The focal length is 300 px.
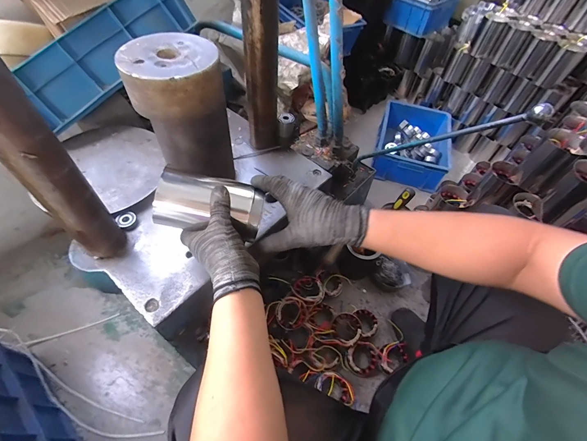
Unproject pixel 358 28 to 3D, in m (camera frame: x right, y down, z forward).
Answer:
(0.275, -0.811, 1.264)

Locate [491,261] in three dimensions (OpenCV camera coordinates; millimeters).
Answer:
(261, 54, 394)

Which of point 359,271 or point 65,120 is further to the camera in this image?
point 359,271

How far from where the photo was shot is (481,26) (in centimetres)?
116.3

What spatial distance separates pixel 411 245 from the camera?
1.401ft

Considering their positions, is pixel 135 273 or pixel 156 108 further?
pixel 135 273

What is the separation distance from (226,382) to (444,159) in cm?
126.1

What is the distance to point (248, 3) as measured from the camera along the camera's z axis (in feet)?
1.569

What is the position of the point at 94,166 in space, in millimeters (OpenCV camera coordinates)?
(-415, -112, 623)

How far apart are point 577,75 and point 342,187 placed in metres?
1.121

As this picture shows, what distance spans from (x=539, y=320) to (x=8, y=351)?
3.643ft

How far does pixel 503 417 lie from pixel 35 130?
1.895 feet

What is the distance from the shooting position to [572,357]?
265 millimetres

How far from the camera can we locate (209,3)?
106.6 centimetres

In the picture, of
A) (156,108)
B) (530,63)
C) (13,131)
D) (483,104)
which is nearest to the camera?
(13,131)

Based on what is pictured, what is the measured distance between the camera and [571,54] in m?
1.032

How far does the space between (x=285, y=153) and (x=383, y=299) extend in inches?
23.18

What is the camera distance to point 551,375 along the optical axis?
0.266 meters

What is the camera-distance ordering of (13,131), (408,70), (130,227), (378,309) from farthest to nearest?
(408,70) → (378,309) → (130,227) → (13,131)

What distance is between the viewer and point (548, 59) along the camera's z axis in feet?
3.631

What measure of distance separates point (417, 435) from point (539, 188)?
2.397 ft

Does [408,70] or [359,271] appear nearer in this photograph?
[359,271]

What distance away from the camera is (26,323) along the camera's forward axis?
870 mm
